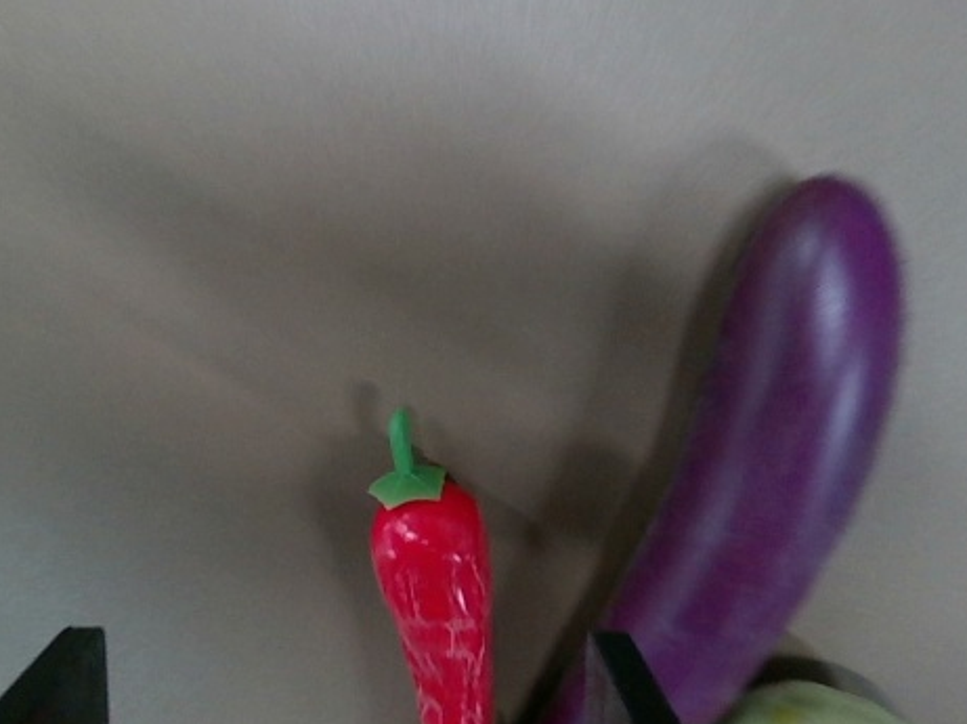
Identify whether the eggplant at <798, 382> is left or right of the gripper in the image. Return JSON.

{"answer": "right"}

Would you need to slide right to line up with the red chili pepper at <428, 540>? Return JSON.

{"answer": true}

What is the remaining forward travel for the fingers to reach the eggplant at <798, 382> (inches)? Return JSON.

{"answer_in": 0.4}

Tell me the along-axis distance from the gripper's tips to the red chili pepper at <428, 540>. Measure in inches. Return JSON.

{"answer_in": 1.7}

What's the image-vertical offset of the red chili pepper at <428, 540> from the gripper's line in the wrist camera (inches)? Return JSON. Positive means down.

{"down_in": -0.3}

